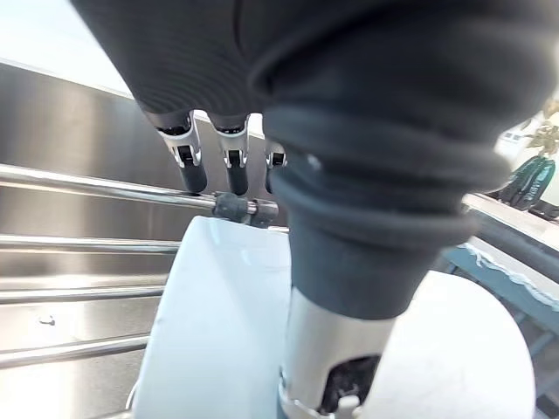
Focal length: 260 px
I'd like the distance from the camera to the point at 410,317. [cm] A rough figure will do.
It's about 11 centimetres away.

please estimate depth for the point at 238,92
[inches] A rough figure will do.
That's 3 inches.

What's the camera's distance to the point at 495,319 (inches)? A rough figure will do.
The depth is 5 inches.

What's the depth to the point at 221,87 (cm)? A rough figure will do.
Approximately 7 centimetres.

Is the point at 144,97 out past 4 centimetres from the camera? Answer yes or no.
Yes.

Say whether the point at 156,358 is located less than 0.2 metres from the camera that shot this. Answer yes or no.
Yes.

